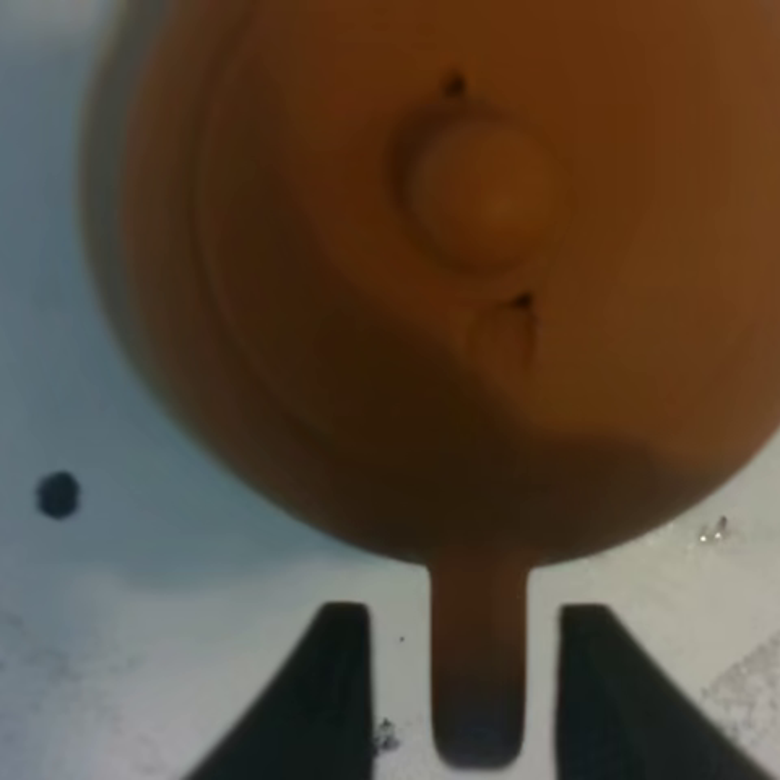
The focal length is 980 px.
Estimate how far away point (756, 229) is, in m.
0.097
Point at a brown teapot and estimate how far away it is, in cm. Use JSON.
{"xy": [472, 244], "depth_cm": 8.8}
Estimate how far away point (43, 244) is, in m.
0.158
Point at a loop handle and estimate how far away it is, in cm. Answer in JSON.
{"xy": [483, 667], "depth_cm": 10.6}
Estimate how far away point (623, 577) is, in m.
0.171
